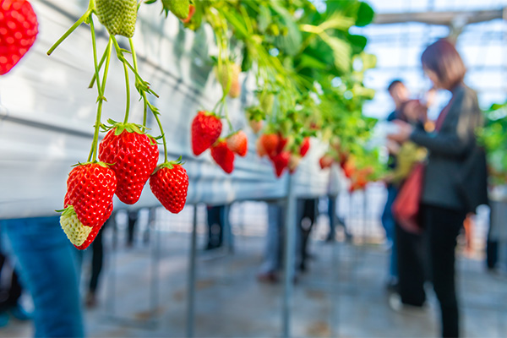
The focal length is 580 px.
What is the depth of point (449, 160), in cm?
271.5
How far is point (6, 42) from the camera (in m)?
0.854
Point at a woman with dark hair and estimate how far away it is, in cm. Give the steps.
Position in the image: (445, 171)
Edge pixels: (445, 40), (445, 336)
Size in the image = 336 - 40 = 296 px
Real size ≈ 136.8 cm
Depth = focal length × real size / size in the image = 580 × 136.8 / 296 = 268.1 cm
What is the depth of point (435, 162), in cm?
275.9
